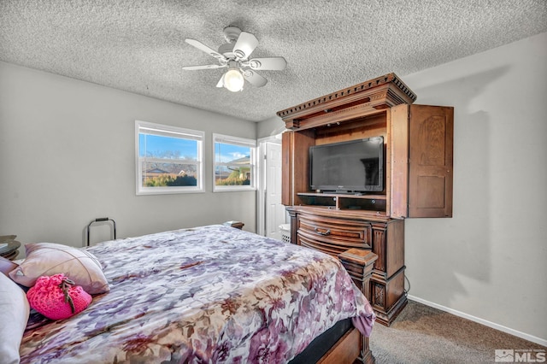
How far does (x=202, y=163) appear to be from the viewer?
3.81m

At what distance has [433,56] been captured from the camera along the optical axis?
87.1 inches

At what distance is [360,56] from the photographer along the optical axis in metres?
2.21

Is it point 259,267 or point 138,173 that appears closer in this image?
point 259,267

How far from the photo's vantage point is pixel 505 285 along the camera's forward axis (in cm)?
201

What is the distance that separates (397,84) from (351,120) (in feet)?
2.74

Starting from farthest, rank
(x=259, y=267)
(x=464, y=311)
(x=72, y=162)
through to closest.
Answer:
(x=72, y=162) → (x=464, y=311) → (x=259, y=267)

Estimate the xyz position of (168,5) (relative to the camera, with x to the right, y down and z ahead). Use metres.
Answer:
(-0.74, -1.25, 1.58)

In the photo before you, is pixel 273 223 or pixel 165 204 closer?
pixel 165 204

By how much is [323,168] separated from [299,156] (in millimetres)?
393

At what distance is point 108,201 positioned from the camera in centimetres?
290

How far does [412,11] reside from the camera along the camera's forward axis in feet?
5.34

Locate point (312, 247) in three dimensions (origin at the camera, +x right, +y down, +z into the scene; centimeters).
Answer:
(47, 78, 268)

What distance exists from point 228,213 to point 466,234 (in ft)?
11.0

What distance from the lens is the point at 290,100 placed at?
11.3 ft

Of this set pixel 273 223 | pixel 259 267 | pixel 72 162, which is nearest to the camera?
pixel 259 267

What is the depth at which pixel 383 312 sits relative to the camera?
2152 mm

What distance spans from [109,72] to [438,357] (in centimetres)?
411

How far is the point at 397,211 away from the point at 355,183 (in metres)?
0.60

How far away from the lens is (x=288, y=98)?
336cm

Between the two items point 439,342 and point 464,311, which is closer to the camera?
point 439,342

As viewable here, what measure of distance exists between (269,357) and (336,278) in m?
0.62

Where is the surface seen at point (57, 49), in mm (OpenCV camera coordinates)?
(-2005, -1235, 2082)
